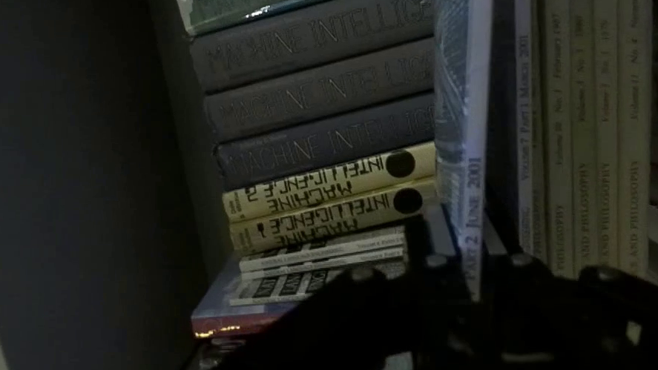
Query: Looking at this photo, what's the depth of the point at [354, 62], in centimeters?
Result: The depth is 38.2 cm.
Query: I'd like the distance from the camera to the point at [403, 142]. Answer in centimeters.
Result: It's about 39.7 cm away.
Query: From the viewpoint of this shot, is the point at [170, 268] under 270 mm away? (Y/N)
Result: N.
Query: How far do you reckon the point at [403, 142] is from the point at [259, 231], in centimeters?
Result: Straight line: 14.1 cm.
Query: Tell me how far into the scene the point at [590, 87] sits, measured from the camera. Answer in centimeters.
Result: Its depth is about 20.7 cm.
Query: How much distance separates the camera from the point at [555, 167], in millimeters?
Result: Somewhere near 215 mm.
